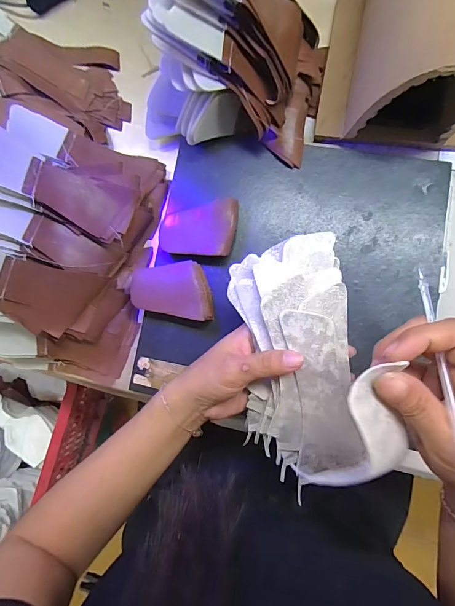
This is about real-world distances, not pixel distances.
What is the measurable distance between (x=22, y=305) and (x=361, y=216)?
1.193 ft

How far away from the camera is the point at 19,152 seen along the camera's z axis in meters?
0.347

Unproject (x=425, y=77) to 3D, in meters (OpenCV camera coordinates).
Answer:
(0.166, -0.189, 0.303)

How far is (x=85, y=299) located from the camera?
39.1 centimetres

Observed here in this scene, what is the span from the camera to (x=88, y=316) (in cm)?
39.7

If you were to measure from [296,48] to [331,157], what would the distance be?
11.2 cm

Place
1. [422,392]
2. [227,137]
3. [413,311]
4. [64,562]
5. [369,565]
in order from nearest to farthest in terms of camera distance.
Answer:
1. [422,392]
2. [369,565]
3. [64,562]
4. [413,311]
5. [227,137]

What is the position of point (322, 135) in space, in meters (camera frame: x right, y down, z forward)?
(0.109, -0.191, 0.413)

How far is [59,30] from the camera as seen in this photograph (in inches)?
18.20

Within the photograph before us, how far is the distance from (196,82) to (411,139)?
0.249 m

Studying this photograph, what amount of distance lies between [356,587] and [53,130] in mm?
474

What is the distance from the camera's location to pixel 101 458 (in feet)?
1.064

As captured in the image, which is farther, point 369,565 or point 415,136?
point 415,136

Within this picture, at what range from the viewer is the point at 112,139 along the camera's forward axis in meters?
0.453

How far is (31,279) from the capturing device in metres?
0.356

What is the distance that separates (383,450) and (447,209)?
30.3 centimetres

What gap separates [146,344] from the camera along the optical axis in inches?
15.91

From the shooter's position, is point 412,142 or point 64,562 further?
point 412,142

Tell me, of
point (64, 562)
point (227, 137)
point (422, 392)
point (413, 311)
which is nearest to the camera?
point (422, 392)

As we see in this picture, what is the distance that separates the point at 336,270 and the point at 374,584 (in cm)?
21.5

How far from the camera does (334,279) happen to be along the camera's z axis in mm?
289

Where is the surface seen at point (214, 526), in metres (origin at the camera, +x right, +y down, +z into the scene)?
(-0.008, 0.138, 0.224)

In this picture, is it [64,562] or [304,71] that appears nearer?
[64,562]
